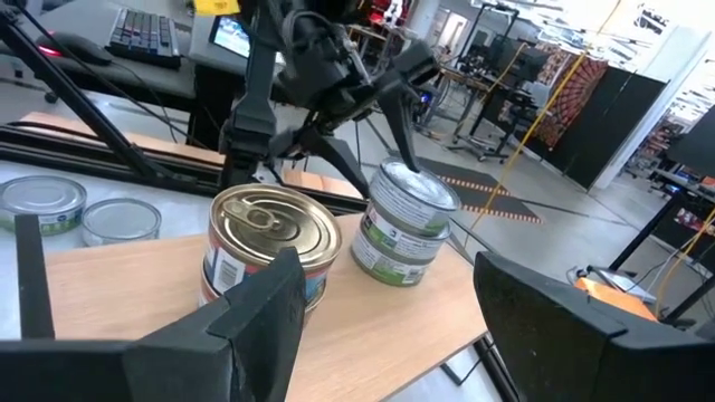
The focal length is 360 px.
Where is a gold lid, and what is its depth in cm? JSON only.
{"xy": [266, 218], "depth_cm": 23.1}
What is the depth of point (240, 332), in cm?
6.0
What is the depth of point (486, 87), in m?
4.464
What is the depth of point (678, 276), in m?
3.111
